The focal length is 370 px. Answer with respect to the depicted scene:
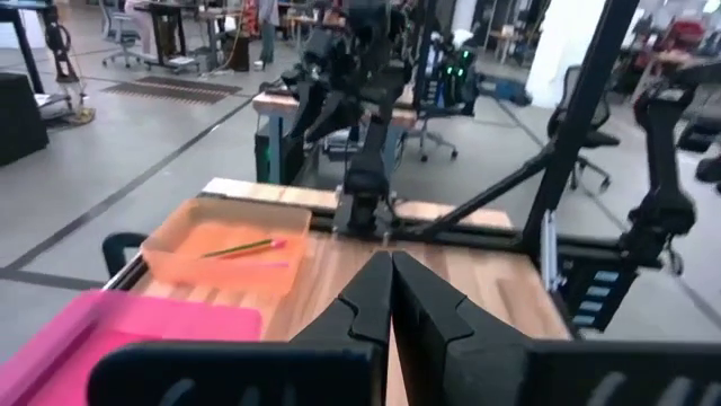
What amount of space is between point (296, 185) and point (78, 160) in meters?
1.811

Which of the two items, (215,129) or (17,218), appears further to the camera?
(215,129)

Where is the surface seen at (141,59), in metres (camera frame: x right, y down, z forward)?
(-3.109, -2.065, 5.066)

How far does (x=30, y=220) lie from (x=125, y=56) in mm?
3971

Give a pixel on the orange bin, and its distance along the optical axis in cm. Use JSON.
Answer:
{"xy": [214, 276], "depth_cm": 61.8}

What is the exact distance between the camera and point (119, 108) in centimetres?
390.8

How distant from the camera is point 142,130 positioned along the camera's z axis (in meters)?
3.445

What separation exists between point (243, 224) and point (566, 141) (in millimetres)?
659

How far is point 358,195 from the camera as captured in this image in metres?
0.763

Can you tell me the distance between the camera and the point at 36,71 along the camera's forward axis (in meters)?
3.734

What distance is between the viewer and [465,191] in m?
2.861

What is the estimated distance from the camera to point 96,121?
3542mm

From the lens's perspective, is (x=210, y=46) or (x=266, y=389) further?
(x=210, y=46)

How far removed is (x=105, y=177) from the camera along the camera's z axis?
2.612 m

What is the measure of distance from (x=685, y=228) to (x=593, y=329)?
292 millimetres

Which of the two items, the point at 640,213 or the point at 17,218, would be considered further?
the point at 17,218

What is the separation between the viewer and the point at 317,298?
622mm

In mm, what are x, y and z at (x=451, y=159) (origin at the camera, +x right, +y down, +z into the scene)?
(824, -440, 3418)
